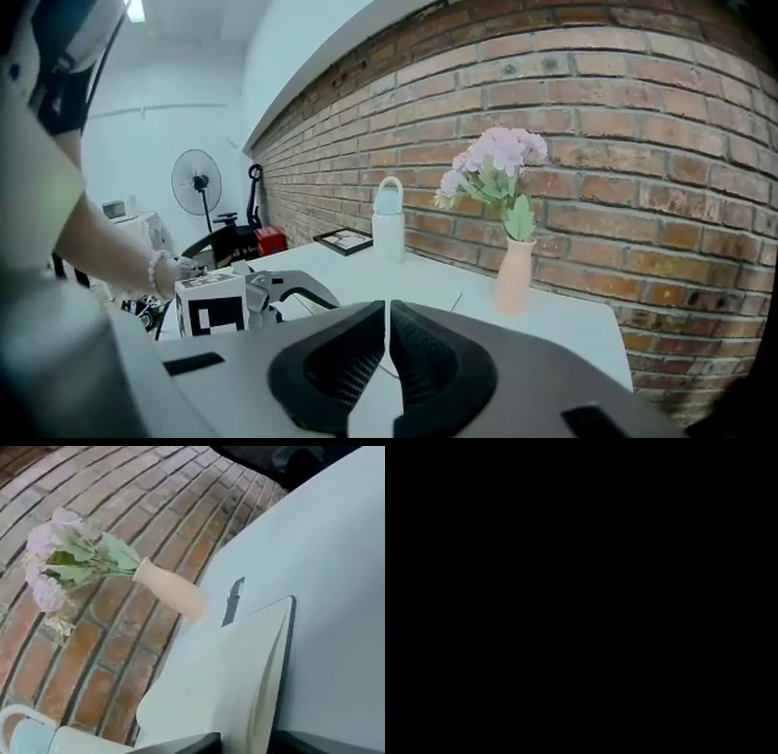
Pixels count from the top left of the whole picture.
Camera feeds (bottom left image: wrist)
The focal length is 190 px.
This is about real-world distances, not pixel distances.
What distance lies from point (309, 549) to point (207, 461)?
2.424ft

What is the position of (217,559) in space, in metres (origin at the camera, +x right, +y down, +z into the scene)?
(0.059, -0.101, 0.483)

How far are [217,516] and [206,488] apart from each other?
0.389ft

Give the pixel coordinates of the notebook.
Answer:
(224, 683)

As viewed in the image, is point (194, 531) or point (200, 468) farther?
point (200, 468)

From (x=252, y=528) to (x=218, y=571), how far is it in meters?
0.114

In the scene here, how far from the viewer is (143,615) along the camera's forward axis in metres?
0.418

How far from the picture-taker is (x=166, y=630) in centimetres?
42.8

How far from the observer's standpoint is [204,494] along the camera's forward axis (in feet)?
2.125

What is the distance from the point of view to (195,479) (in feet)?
2.143

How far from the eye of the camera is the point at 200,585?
49.0cm

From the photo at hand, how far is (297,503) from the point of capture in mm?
282

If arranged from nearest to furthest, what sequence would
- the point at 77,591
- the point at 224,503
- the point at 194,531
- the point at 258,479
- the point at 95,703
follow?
the point at 95,703 < the point at 77,591 < the point at 194,531 < the point at 224,503 < the point at 258,479

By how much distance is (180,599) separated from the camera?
0.342 meters

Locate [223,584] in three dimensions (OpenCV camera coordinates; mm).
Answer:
(53, -28, 332)

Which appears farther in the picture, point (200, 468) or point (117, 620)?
point (200, 468)

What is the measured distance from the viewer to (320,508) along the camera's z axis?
212mm

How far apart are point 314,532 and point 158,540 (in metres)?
0.387
